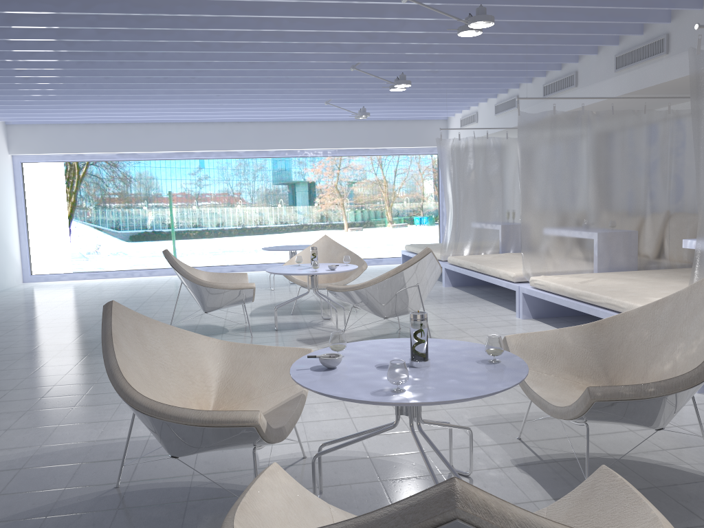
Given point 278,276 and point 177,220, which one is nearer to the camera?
point 278,276

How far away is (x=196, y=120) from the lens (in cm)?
971

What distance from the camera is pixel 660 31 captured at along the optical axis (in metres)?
5.02

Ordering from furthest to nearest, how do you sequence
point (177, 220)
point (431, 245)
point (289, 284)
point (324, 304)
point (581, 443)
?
point (177, 220)
point (431, 245)
point (289, 284)
point (324, 304)
point (581, 443)

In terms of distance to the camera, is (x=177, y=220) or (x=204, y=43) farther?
(x=177, y=220)

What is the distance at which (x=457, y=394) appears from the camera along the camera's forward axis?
180 centimetres

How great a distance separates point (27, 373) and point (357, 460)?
2.78 meters

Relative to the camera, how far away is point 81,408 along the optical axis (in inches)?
135

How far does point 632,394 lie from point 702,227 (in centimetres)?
184

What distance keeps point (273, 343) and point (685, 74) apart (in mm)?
3862

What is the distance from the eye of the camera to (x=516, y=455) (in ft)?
8.61

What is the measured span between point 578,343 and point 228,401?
62.9 inches

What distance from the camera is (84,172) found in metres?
11.2

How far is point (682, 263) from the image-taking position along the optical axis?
5.79 metres

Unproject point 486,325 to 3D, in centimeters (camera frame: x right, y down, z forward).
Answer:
(117, 54, 531)

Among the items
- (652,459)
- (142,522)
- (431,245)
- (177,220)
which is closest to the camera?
(142,522)

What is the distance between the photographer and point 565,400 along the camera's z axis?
8.00 ft

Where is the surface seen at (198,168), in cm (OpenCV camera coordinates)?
(-291, -180, 1153)

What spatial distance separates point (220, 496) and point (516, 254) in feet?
18.8

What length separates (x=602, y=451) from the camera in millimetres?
2640

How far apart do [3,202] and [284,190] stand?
479cm

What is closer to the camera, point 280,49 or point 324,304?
point 280,49

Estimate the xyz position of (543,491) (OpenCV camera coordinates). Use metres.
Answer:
(0.72, 0.86, 2.30)
